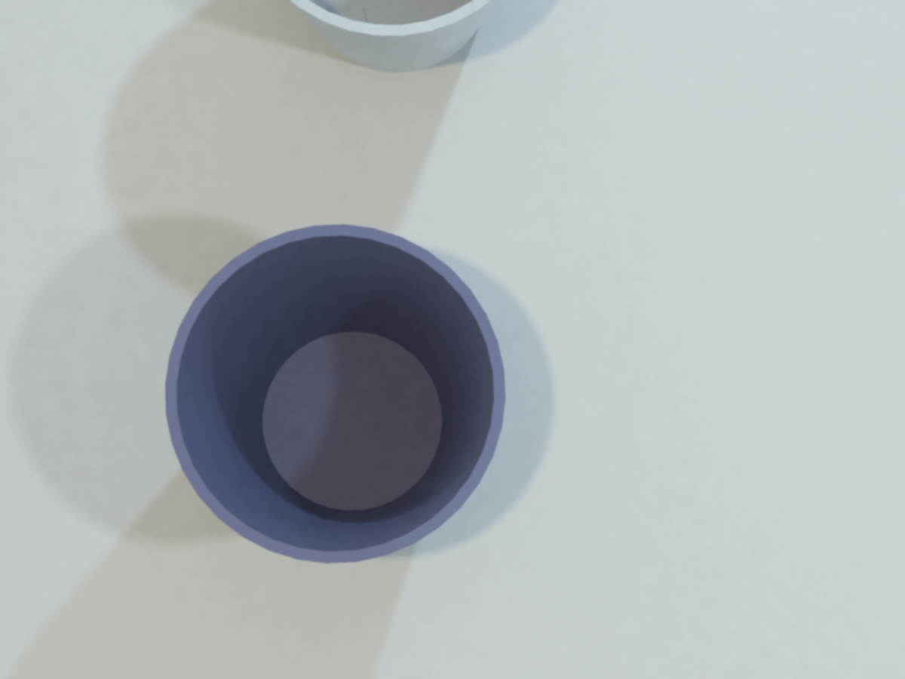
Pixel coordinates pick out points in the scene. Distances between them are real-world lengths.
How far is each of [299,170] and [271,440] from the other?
0.284ft

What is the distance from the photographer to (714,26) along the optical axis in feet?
1.85

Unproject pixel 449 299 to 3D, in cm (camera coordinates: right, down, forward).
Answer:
(-0.1, -1.1, 46.7)

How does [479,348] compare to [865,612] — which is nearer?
[479,348]

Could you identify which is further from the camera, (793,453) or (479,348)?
(793,453)

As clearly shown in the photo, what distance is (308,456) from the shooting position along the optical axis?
0.54 meters

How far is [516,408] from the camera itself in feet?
1.80

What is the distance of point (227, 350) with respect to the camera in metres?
0.49

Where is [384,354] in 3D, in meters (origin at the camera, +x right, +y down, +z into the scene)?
(-0.021, 0.005, 0.546)

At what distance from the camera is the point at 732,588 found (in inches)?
21.32

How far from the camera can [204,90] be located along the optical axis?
0.56 metres

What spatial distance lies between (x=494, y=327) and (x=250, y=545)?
4.02 inches

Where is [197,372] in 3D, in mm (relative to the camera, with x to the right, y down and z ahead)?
(-68, 9, 470)

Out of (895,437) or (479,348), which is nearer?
(479,348)

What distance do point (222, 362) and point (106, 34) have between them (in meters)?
0.14

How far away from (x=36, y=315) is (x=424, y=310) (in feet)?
0.44

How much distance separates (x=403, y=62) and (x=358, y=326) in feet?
0.27

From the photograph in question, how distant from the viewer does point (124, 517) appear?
1.780 feet

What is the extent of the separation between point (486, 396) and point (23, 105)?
0.642 ft

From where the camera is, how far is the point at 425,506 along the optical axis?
1.565 ft

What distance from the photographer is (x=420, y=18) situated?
560 mm
